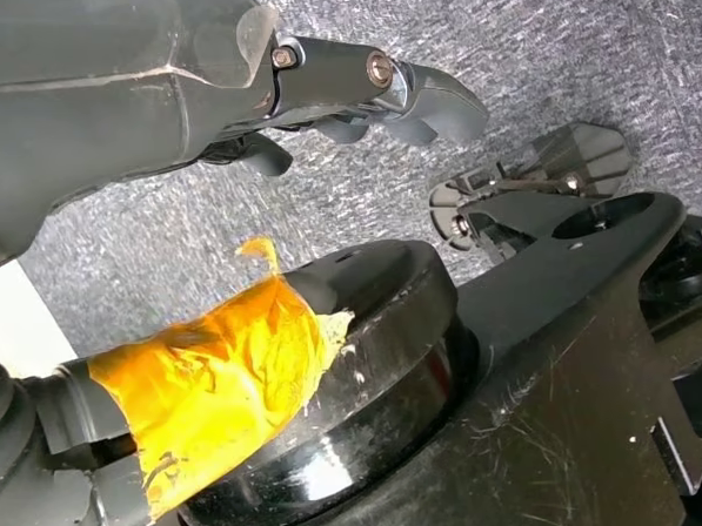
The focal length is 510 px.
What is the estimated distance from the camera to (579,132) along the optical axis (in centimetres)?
68.9

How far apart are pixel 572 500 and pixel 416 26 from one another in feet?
2.388

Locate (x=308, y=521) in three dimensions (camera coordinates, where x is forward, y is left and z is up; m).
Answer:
(0.137, 0.012, -0.071)

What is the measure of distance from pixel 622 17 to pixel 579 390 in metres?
0.629

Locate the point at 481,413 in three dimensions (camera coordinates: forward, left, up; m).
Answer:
(0.151, -0.039, -0.045)

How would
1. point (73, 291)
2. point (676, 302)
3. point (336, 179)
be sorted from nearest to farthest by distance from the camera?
point (676, 302)
point (336, 179)
point (73, 291)

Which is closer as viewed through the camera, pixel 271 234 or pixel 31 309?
pixel 271 234

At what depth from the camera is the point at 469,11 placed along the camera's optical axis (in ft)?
2.342

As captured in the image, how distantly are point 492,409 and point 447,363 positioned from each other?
1.9cm

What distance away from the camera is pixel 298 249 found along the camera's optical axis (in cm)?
101.8

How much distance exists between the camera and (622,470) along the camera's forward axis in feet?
0.597

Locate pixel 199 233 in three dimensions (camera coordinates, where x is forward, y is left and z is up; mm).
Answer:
(1112, 332, 65)

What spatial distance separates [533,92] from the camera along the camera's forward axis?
711 mm

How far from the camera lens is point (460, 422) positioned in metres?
0.148

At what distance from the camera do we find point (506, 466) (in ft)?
0.498

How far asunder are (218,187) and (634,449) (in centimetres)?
96.0

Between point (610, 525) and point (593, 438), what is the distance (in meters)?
0.031

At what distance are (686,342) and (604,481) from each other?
0.082m

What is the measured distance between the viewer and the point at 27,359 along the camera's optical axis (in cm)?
145.9

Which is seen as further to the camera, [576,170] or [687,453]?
[576,170]

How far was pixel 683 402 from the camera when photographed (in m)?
0.242

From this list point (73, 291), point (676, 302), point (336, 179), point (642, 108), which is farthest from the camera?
point (73, 291)

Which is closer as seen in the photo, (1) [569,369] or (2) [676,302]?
(1) [569,369]
